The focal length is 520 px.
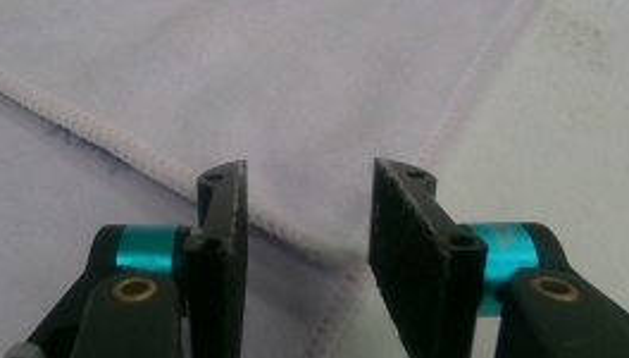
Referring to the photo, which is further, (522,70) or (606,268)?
(522,70)

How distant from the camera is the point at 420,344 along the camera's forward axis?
0.261 ft

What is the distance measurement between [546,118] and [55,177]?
13.9 centimetres

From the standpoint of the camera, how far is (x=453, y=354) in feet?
0.25

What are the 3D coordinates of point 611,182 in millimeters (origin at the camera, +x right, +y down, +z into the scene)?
(79, 1, 148)

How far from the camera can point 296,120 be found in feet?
0.48

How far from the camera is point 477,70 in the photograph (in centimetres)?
16.8

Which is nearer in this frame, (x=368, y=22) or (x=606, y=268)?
(x=606, y=268)

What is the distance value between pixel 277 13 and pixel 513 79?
77 mm

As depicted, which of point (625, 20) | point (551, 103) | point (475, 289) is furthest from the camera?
point (625, 20)

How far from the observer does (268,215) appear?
0.11 metres

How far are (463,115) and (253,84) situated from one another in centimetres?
6.1

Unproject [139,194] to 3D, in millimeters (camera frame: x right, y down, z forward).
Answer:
(-41, 4, 116)

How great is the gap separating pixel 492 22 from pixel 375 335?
120 mm

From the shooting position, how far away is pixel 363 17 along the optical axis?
17.6cm

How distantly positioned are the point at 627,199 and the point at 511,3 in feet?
0.27

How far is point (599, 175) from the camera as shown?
0.488 feet

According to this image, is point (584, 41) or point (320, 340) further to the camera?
point (584, 41)

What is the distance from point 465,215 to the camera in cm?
13.3

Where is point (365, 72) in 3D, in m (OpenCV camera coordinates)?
(0.015, -0.032, 0.161)

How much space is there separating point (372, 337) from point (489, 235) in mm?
44

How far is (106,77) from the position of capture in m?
0.15

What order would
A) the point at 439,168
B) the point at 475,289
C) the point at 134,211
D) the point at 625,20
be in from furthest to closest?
the point at 625,20 > the point at 439,168 > the point at 134,211 > the point at 475,289
